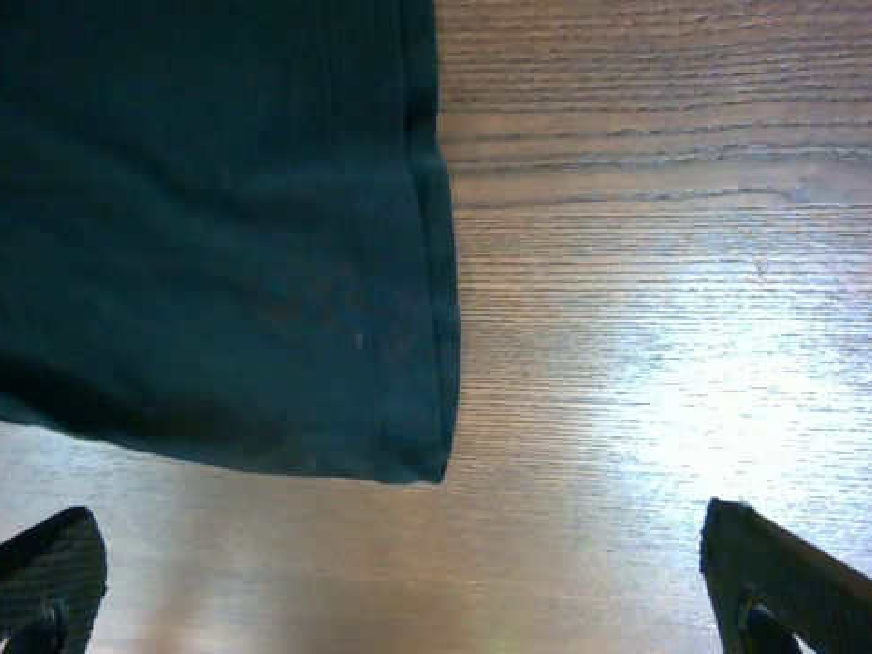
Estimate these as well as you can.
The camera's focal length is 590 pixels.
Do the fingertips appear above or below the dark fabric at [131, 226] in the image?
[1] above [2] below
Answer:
2
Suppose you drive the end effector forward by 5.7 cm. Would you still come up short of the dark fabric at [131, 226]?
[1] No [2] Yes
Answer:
2
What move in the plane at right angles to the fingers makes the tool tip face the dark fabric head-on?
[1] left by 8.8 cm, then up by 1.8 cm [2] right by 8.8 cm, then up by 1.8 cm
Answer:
1
